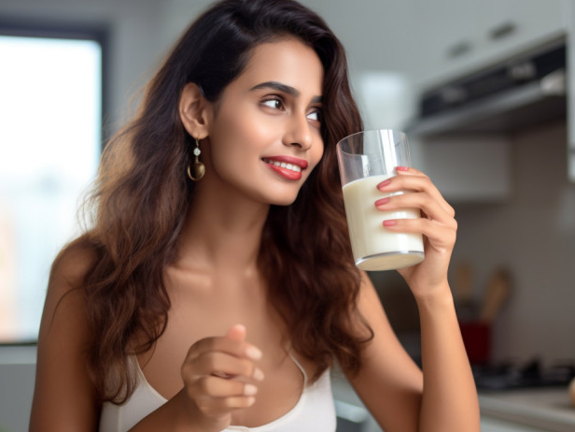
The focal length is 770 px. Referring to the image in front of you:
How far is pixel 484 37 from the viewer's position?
238 cm

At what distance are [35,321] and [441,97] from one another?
2.75 m

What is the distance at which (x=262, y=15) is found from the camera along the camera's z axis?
1341mm

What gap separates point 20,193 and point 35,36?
0.88 meters

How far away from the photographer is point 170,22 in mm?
4294

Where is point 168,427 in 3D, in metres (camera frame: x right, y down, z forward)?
(-0.15, 0.27, 0.97)

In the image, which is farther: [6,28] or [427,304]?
[6,28]

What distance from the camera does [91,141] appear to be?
14.2ft

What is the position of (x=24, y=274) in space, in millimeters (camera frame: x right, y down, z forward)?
(-1460, 325, 4304)

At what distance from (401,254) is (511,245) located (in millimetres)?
2021

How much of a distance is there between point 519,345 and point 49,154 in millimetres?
2719

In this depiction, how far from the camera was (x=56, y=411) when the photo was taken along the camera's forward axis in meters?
1.19

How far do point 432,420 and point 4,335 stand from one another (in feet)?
11.6

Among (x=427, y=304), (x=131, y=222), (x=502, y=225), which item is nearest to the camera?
(x=427, y=304)

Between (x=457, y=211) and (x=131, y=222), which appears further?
(x=457, y=211)

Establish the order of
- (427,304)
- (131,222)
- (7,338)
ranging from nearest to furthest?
(427,304), (131,222), (7,338)

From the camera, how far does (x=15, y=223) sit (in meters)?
4.25

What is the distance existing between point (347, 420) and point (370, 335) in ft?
3.80

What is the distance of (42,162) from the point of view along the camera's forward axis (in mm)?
4245

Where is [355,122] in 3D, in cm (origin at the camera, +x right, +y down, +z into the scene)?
(12, -17, 139)

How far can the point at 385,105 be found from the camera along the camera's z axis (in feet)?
9.95

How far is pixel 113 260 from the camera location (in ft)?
4.34

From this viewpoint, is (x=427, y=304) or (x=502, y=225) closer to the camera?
(x=427, y=304)
